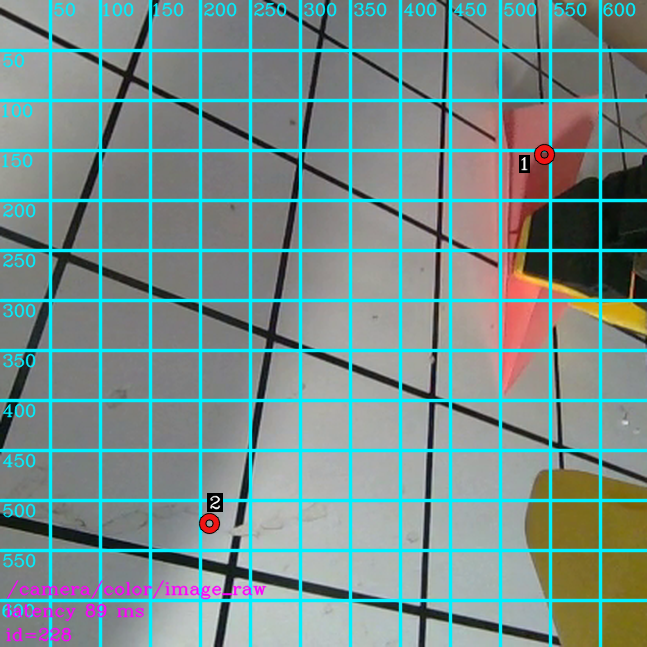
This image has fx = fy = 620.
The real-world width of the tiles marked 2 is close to 9.3 centimeters.
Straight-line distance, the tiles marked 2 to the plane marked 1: 30.7 centimeters.
